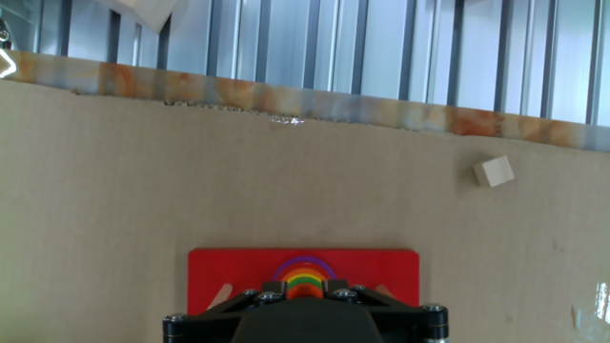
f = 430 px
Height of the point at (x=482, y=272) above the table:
0 centimetres
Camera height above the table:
35 centimetres
